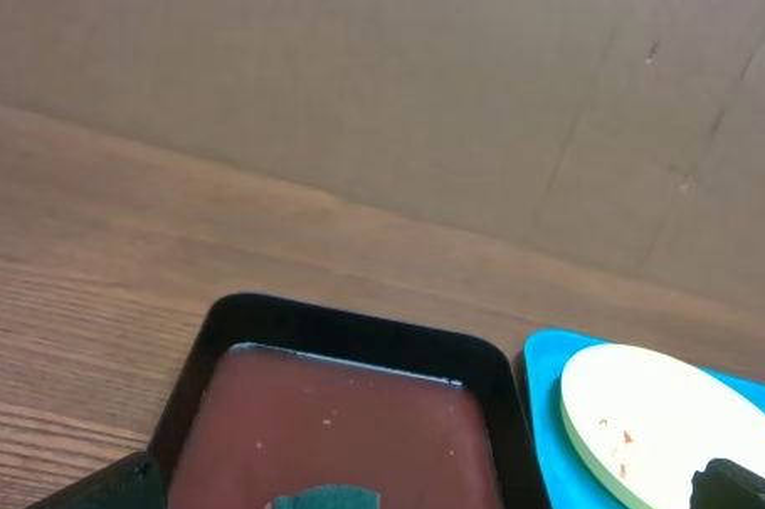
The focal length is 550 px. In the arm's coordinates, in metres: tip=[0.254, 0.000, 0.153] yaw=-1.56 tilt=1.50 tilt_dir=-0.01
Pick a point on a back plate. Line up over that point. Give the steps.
Back plate: pixel (673, 440)
Where the gripper would land: below the image
Gap right in the image ~ 0.229 m
Gap up in the image ~ 0.220 m
Image right, in the arm's axes = (cos(yaw), sin(yaw)) = (cos(-1.56), sin(-1.56)) = (0.011, -1.000)
Image up, in the arm's axes = (-sin(yaw), cos(yaw)) = (1.000, 0.011)
Move = gap right * image right + gap up * image up = 0.229 * (0.011, -1.000) + 0.220 * (1.000, 0.011) = (0.223, -0.227) m
Target = tip + move = (0.254, 0.000) + (0.223, -0.227) = (0.477, -0.227) m
Length of the move = sqrt(0.223**2 + (-0.227)**2) = 0.318 m
Lined up already (within 0.02 m)? 0.318 >= 0.02, so no
